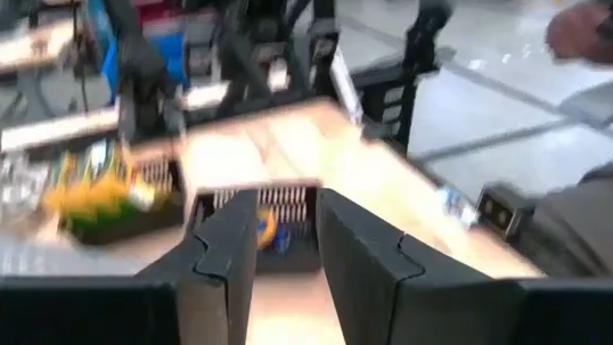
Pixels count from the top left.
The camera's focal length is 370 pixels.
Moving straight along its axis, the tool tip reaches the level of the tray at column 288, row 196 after 31.1 centimeters.
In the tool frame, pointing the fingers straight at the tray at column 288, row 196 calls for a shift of 3.0 centimeters right and 16.2 centimeters down.
